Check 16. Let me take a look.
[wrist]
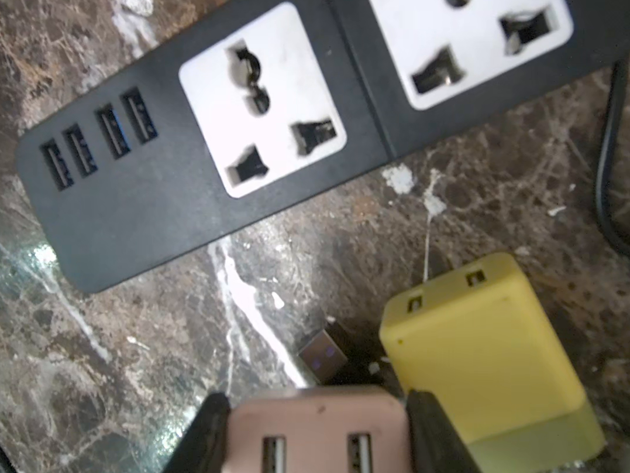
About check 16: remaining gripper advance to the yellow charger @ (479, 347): 0.8 centimeters
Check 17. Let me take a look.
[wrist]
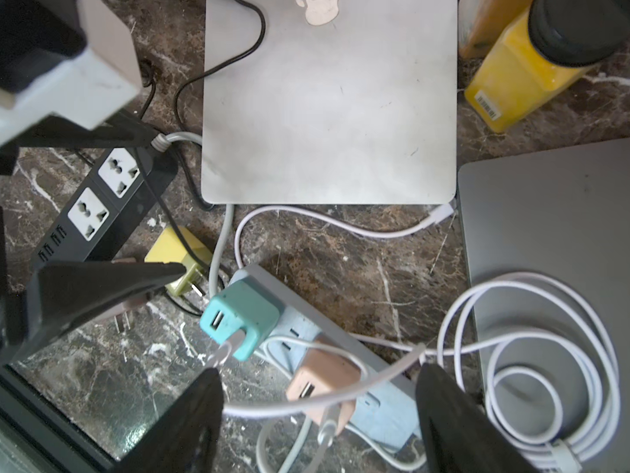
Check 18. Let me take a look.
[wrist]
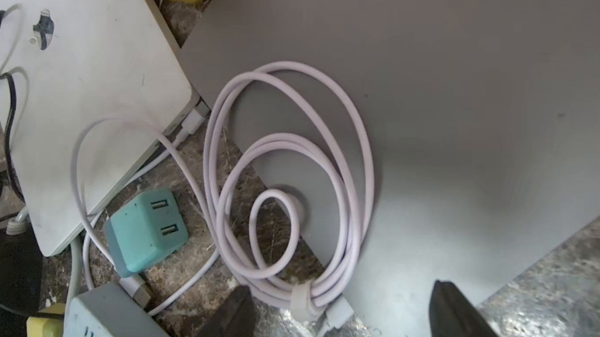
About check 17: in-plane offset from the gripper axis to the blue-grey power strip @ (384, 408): 4.6 centimeters right, then 12.8 centimeters down
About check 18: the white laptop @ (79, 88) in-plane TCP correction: 21.3 centimeters left, then 1.2 centimeters up
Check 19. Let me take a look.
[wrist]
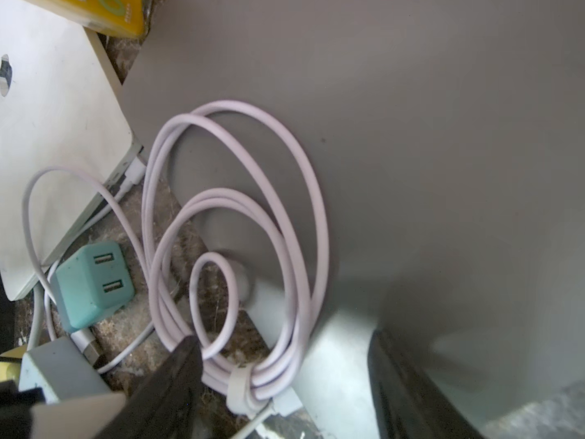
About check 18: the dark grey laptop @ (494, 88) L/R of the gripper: right
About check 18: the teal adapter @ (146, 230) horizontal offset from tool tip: 12.9 centimeters left
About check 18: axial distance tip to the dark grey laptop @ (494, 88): 5.7 centimeters
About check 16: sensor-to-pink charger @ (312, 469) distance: 7.5 centimeters
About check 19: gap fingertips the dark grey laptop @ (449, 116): 8.9 centimeters
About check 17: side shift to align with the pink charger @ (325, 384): 0.2 centimeters right
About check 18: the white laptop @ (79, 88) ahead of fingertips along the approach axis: 16.1 centimeters
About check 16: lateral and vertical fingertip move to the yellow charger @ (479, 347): 3.8 centimeters right, then 1.3 centimeters up
